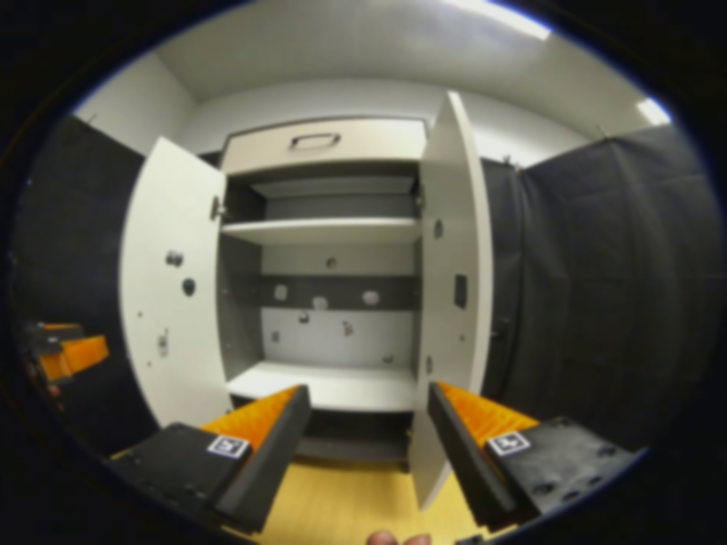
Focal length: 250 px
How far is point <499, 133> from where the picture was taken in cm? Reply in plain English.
The camera sees point <499, 133> at a depth of 115.7 cm.
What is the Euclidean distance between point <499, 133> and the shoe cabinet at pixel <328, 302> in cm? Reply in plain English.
A straight line from point <499, 133> to the shoe cabinet at pixel <328, 302> would be 155.8 cm long.
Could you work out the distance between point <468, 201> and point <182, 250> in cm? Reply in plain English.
Straight-line distance, point <468, 201> to point <182, 250>: 51.3 cm.
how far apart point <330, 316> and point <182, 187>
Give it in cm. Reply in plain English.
A string stretched from point <330, 316> to point <182, 187> would measure 63.4 cm.
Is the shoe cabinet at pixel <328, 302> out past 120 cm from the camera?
No
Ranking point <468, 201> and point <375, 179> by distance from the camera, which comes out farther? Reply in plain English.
Of point <468, 201> and point <375, 179>, the one sitting further away is point <375, 179>.
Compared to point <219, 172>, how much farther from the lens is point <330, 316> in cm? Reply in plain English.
Behind point <219, 172>, at a greater camera distance, sits point <330, 316>, by 33.4 cm.
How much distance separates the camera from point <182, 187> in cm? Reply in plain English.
Seen from the camera, point <182, 187> lies at a depth of 39.0 cm.
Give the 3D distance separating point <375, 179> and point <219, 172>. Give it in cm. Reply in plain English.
distance from point <375, 179> to point <219, 172> is roughly 42.7 cm
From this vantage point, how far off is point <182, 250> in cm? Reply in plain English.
The depth of point <182, 250> is 39.9 cm.
